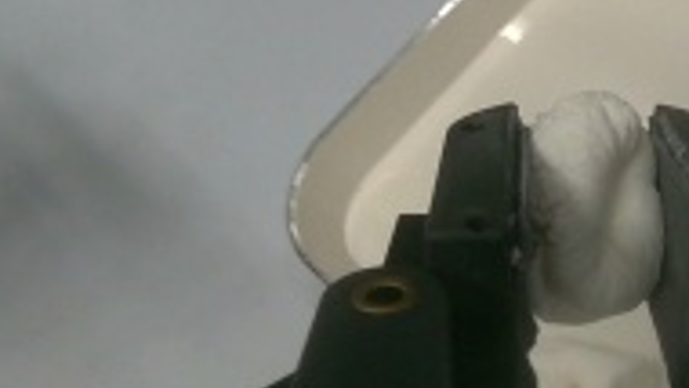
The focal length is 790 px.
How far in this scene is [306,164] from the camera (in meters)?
0.222

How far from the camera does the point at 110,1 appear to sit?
34.7cm

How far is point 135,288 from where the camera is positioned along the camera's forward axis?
25.7cm

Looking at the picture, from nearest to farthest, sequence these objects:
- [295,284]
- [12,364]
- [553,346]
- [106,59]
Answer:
[553,346] → [295,284] → [12,364] → [106,59]

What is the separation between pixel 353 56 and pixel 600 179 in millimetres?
177

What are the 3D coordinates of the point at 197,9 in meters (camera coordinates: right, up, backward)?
(-0.055, 0.072, -0.318)

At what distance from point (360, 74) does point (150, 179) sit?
7.9 cm

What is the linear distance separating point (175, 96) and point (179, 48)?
23 mm

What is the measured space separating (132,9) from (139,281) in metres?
0.131

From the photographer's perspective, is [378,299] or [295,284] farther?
[295,284]

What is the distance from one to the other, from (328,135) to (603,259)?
0.448ft

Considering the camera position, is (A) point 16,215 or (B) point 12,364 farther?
(A) point 16,215

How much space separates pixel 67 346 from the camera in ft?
0.847

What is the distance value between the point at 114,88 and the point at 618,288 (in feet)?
0.835

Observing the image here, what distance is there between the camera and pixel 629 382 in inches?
6.58

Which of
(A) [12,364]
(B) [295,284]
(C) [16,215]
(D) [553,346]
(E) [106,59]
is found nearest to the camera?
(D) [553,346]

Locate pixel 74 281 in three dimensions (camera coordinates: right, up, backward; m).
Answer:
(-0.082, -0.026, -0.271)

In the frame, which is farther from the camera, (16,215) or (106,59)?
(106,59)

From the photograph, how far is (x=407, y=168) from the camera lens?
22.8 cm

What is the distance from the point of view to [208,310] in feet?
0.784

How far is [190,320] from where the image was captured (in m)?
0.240

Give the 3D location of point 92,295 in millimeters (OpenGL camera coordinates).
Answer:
(-74, -30, -264)

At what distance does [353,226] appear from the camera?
0.225 meters
